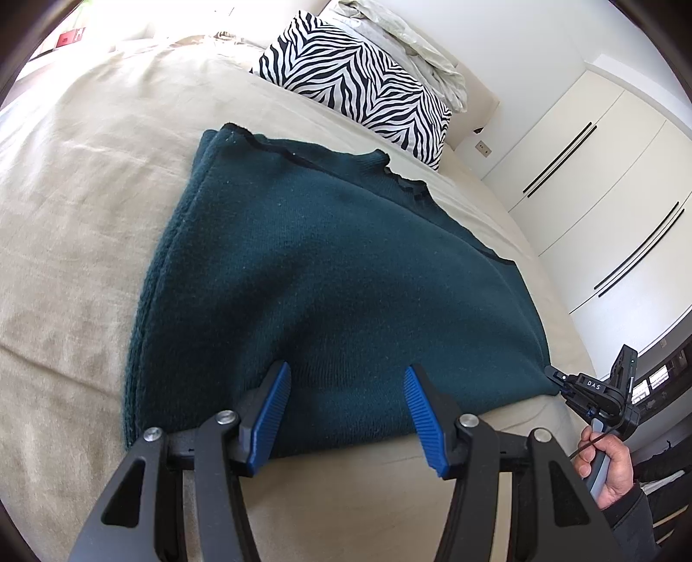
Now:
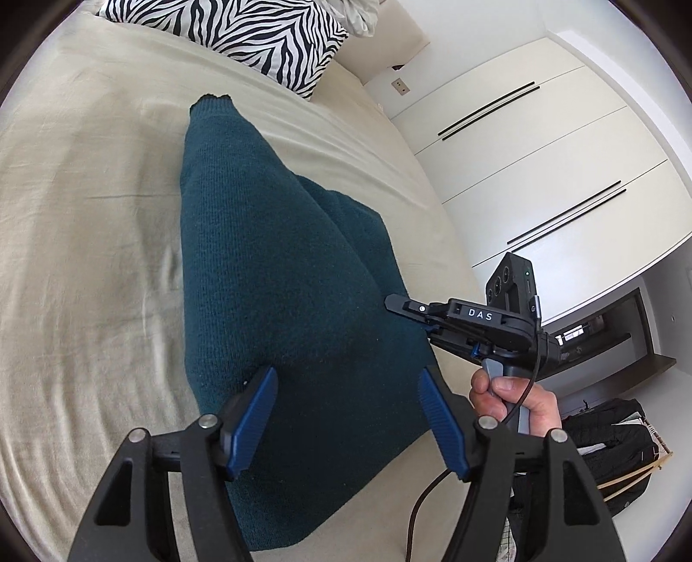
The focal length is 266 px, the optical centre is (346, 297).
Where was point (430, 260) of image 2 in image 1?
[541, 294]
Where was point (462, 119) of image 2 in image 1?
[541, 173]
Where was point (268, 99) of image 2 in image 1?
[422, 172]
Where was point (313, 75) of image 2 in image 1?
[438, 151]
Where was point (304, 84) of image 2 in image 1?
[433, 159]
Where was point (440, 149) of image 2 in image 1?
[527, 205]
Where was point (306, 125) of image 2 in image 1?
[450, 193]
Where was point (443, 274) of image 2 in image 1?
[551, 306]
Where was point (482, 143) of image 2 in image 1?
[562, 193]
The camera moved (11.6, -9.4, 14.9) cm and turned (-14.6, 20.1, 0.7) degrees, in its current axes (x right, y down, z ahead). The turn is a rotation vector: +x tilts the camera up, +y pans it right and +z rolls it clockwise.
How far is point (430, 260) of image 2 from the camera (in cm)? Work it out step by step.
Match in image 1: (541, 294)
Lens distortion: too large to triangulate
Estimated depth ≈ 52.2 cm
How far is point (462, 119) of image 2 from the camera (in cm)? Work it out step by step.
Match in image 1: (541, 173)
Lens distortion: too large to triangulate
Estimated depth ≈ 157.6 cm
